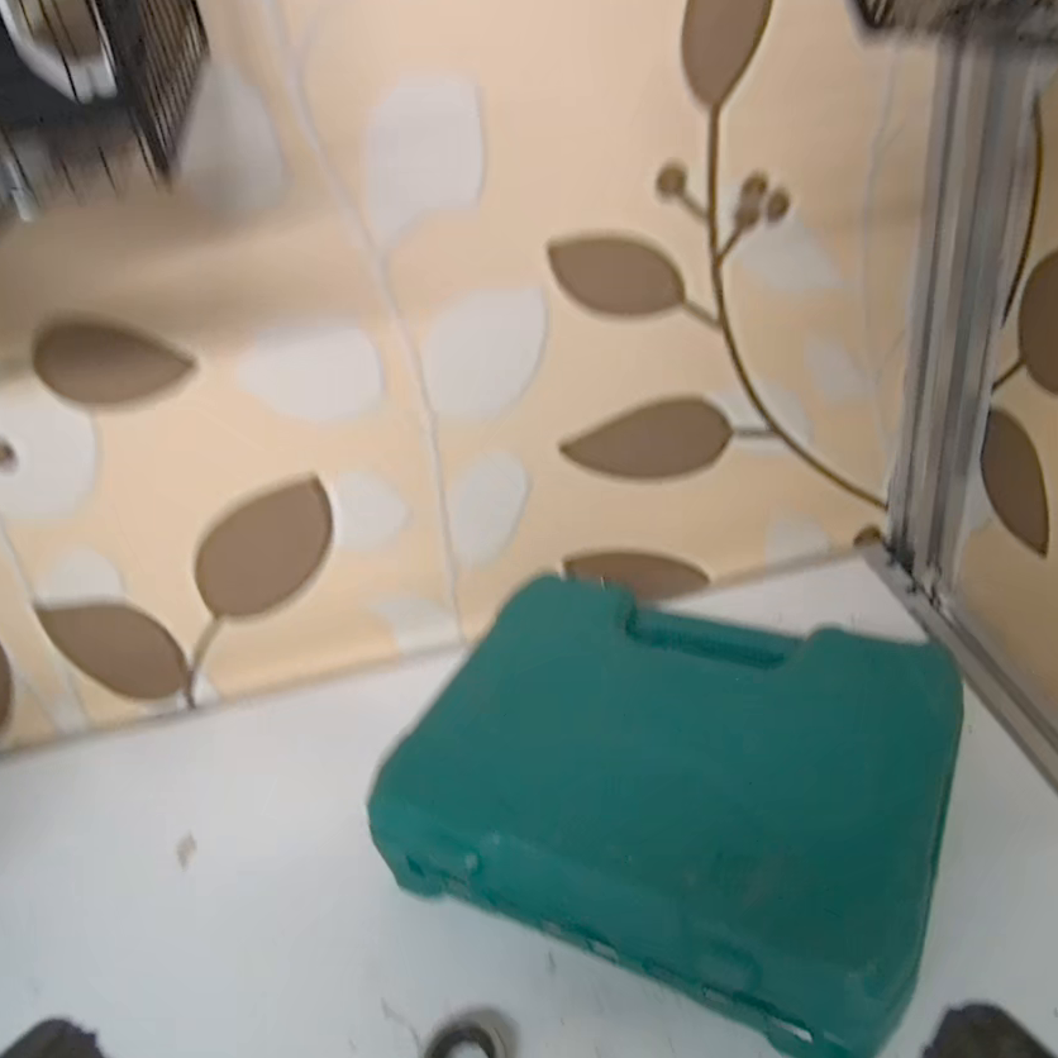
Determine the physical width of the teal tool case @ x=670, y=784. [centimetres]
24.0 centimeters
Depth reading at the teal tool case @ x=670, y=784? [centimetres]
37.5 centimeters
